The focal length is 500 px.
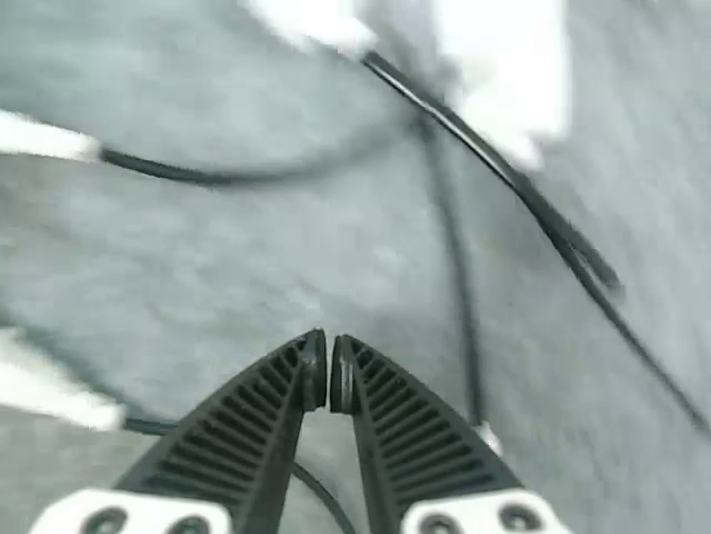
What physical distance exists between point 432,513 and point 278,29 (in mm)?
147

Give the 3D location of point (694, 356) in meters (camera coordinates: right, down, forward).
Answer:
(0.129, 0.035, 0.197)

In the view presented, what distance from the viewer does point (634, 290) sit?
191 mm

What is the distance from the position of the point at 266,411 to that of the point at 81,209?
0.09m

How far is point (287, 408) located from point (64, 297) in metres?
0.09

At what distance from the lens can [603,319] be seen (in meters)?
0.19

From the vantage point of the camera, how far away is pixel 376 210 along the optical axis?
168 millimetres

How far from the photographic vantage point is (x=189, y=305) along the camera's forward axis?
6.12 inches

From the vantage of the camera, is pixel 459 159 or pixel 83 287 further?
pixel 459 159

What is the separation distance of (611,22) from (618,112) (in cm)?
3.4

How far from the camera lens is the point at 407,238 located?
0.17 meters

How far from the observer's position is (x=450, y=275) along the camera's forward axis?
17.4 cm

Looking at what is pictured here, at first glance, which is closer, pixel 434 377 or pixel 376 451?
pixel 376 451

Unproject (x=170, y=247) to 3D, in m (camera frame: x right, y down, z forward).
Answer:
(-0.060, -0.006, 0.154)

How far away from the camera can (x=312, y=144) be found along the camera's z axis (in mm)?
163

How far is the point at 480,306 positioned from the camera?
17.7cm

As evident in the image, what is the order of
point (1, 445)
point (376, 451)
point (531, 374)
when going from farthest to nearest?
point (531, 374) > point (1, 445) > point (376, 451)

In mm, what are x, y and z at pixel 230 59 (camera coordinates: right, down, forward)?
(-42, -65, 158)

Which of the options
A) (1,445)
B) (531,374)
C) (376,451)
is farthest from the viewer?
(531,374)

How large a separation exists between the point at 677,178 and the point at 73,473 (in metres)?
0.23

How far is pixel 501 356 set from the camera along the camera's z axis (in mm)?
179

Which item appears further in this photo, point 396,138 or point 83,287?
point 396,138

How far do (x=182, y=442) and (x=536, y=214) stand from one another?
13.9 centimetres
